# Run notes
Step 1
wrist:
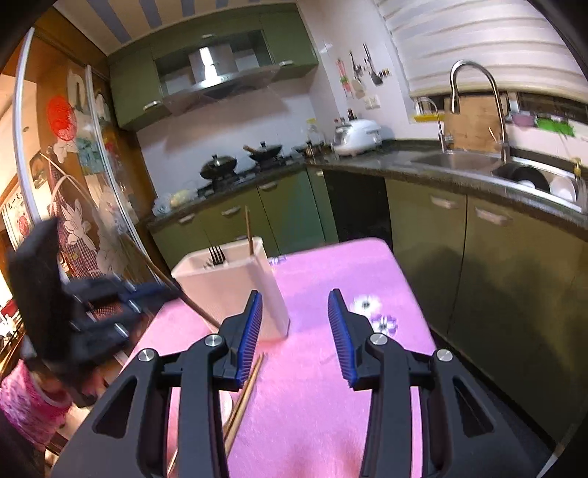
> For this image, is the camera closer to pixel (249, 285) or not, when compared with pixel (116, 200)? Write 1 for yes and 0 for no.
1
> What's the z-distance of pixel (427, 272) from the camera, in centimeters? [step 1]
about 81.6 cm
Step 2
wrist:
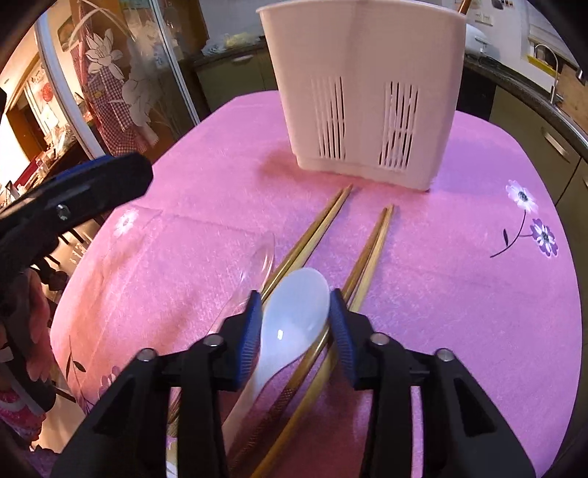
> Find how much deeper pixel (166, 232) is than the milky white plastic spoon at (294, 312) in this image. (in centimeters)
about 7.2 cm
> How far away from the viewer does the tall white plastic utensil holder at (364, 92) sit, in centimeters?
about 12.6 cm
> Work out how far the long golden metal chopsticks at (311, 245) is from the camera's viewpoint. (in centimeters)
about 15.9 cm
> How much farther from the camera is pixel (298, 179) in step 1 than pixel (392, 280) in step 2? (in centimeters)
153.4 cm
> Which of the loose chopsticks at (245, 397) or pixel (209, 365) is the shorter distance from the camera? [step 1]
pixel (209, 365)
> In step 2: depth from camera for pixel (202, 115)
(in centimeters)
about 120.5 cm
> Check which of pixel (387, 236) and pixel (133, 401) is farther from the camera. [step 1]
pixel (387, 236)
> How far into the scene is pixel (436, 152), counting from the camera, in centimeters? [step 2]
about 13.9 cm
